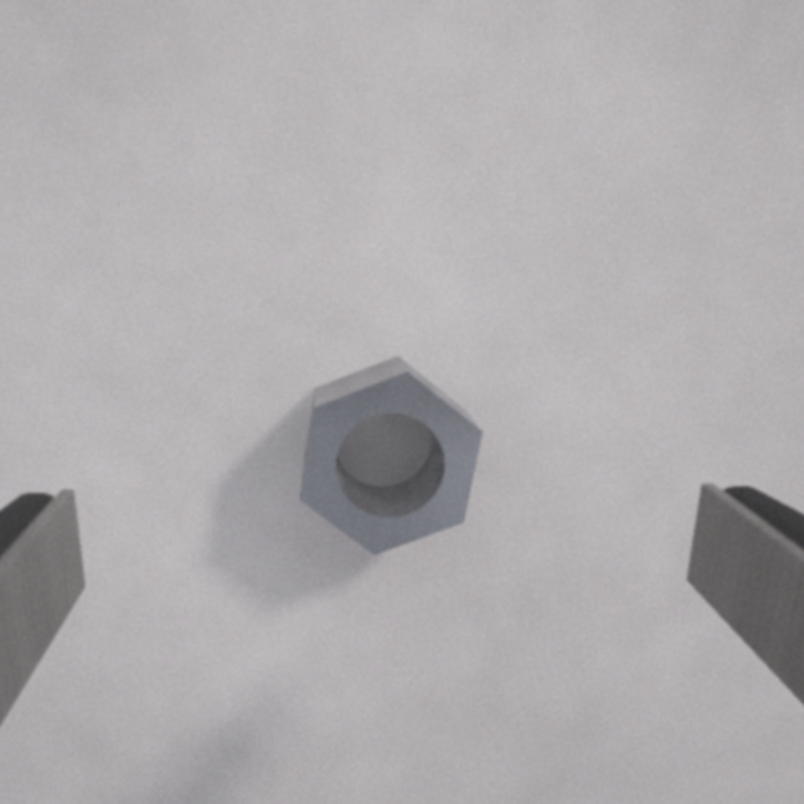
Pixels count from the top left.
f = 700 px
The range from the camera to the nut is 169 millimeters.
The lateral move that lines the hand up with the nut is 8 millimeters to the right.
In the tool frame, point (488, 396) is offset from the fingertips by 31 millimeters to the right, 5 millimeters up and 65 millimeters forward.
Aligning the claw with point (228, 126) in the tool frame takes 32 millimeters to the left and 69 millimeters up.
